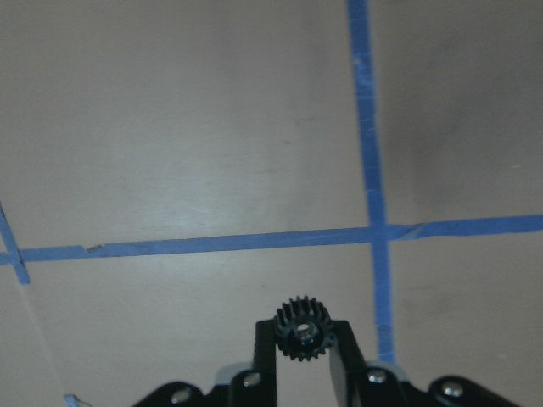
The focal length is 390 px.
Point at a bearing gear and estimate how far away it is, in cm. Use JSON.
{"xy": [304, 332], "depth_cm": 14.4}
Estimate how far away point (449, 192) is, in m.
0.214
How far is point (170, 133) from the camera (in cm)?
22.6
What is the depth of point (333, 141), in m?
0.214
